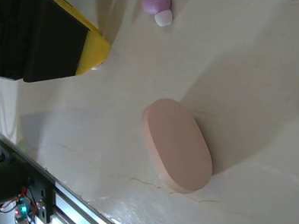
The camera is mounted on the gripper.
(1) Find the difference in distance from the camera, the spot at (6, 215) versus the pink case at (177, 145). A rough figure will do.
Solution: approx. 420 millimeters
(2) Based on this photo, what's the distance between the spot at (6, 215) and the pink case at (177, 145)? A rough figure will do.
Solution: approx. 552 millimeters
(3) What is the distance between the camera and the spot at (118, 19)? A rough figure will do.
Solution: approx. 256 millimeters
(4) is the spot at (194, 202) further away than 100 millimeters from cam
Solution: yes
(5) Say the depth of the spot at (89, 211). A rough figure will do.
Solution: approx. 342 millimeters
(6) Between the spot at (89, 211) and the spot at (194, 202), how far is it? A rough figure will do.
Solution: approx. 167 millimeters
